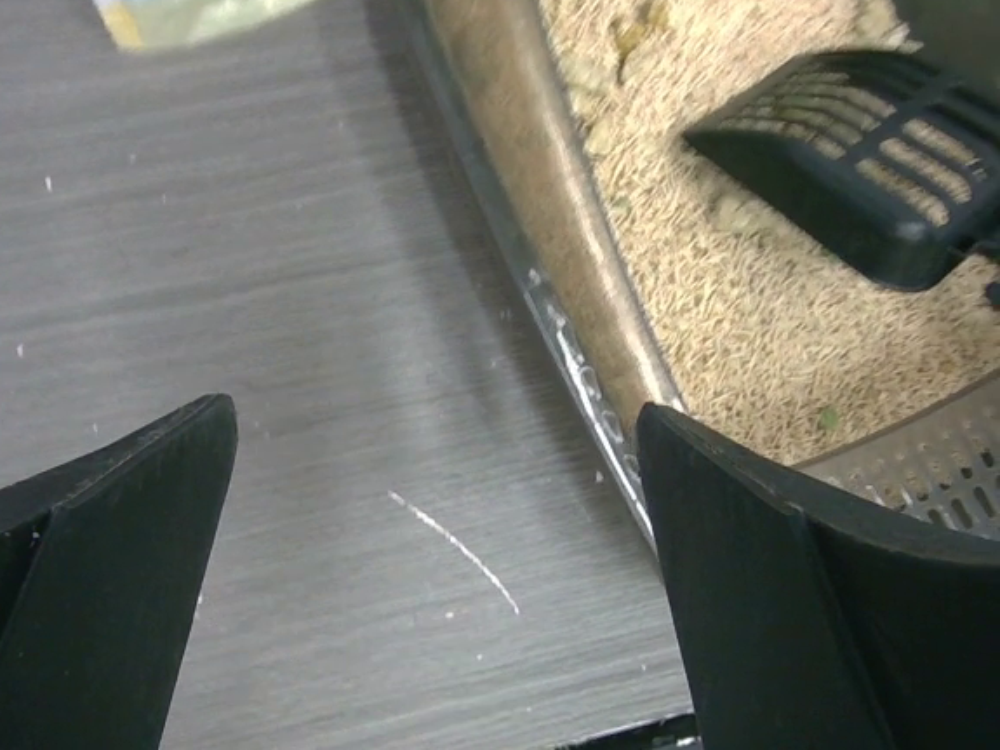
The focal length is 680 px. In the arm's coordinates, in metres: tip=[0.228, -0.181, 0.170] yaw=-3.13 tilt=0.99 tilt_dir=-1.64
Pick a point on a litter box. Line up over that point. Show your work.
Litter box: pixel (927, 467)
Going straight down, the gripper lands at: (393, 406)
Gap right in the image ≈ 0.194 m
Gap up in the image ≈ -0.019 m
Image right, in the arm's axes = (cos(yaw), sin(yaw)) = (cos(-3.13), sin(-3.13)) = (-1.000, -0.012)
Image up, in the arm's axes = (-sin(yaw), cos(yaw)) = (0.012, -1.000)
Move = gap right × image right + gap up × image up = 0.194 × (-1.000, -0.012) + (-0.019) × (0.012, -1.000) = (-0.194, 0.017) m
Goal = tip + move = (0.228, -0.181) + (-0.194, 0.017) = (0.034, -0.164) m
Distance to move = √((-0.194)² + 0.017²) = 0.195 m
Already lined up (within 0.02 m)? 0.195 ≥ 0.02, so no
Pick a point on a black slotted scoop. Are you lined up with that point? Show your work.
Black slotted scoop: pixel (870, 145)
Going straight down, the gripper lands at: (393, 406)
Gap right in the image ≈ 0.175 m
Gap up in the image ≈ 0.102 m
Image right, in the arm's axes = (cos(yaw), sin(yaw)) = (cos(-3.13), sin(-3.13)) = (-1.000, -0.012)
Image up, in the arm's axes = (-sin(yaw), cos(yaw)) = (0.012, -1.000)
Move = gap right × image right + gap up × image up = 0.175 × (-1.000, -0.012) + 0.102 × (0.012, -1.000) = (-0.174, -0.104) m
Goal = tip + move = (0.228, -0.181) + (-0.174, -0.104) = (0.054, -0.285) m
Distance to move = √((-0.174)² + (-0.104)²) = 0.203 m
Lined up (within 0.02 m)? 0.203 ≥ 0.02, so no
